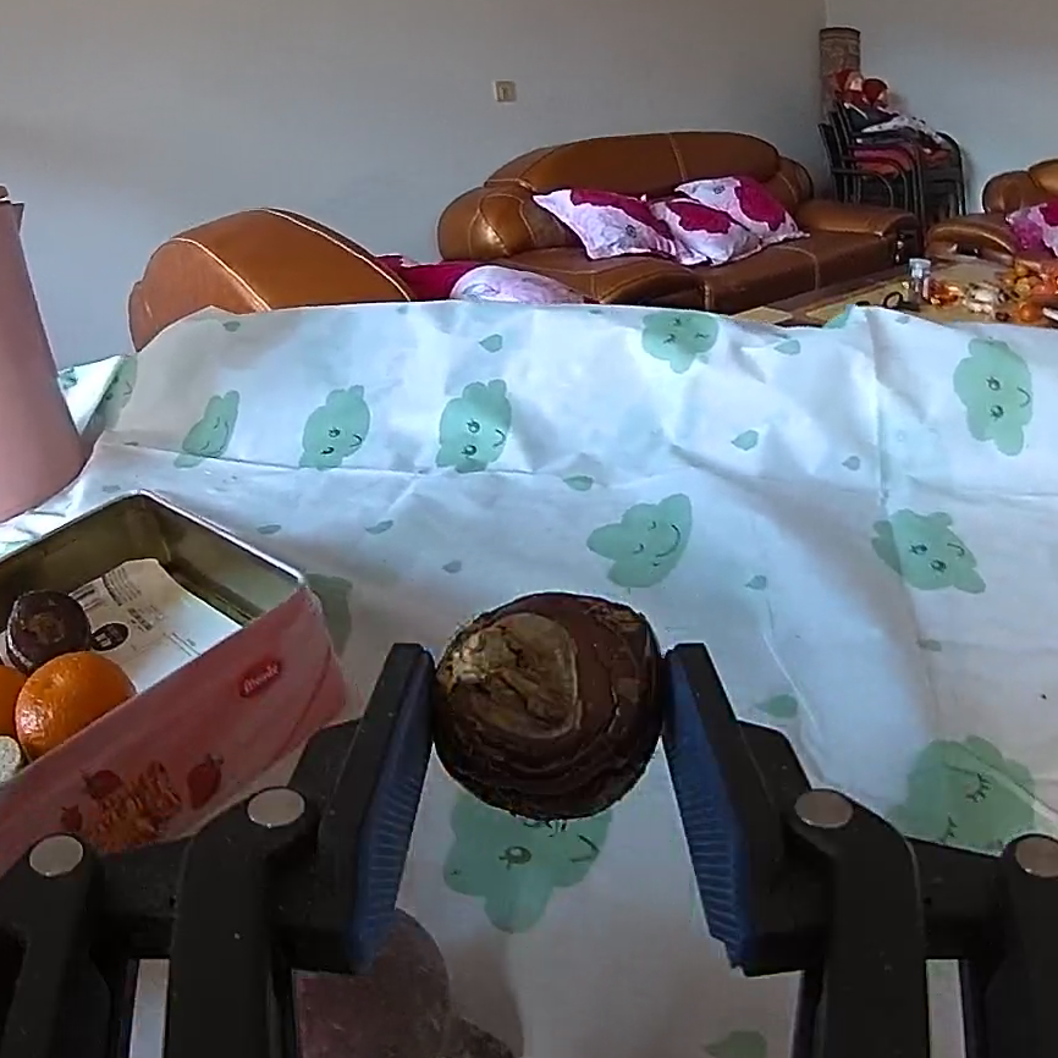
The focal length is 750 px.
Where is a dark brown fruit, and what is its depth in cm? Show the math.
Position in the image: (549, 703)
Edge pixels: (435, 707), (663, 707)
Size in the image = 663 − 435 = 228 px
True size ≈ 3.5 cm
Depth = focal length × true size / size in the image = 750 × 3.5 / 228 = 11.5 cm
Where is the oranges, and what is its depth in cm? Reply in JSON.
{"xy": [70, 699], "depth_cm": 19.5}
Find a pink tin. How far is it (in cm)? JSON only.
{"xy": [143, 780], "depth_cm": 18.0}
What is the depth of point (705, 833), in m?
0.09
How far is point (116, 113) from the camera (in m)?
1.93
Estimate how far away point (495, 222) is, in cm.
257.0
